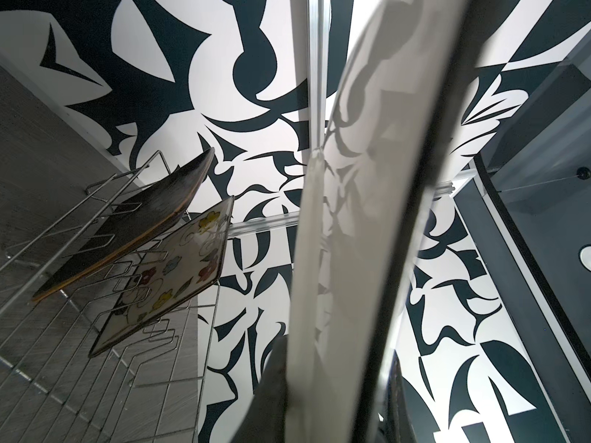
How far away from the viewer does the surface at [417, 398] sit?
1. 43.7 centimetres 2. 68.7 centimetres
2
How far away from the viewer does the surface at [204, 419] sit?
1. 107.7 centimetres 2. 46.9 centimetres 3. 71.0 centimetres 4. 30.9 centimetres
3
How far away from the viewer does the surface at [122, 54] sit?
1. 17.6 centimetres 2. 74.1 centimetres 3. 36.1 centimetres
3
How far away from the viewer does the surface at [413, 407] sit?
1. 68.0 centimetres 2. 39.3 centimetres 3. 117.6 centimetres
1
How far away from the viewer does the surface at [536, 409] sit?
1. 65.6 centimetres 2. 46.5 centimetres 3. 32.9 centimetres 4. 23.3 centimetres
1
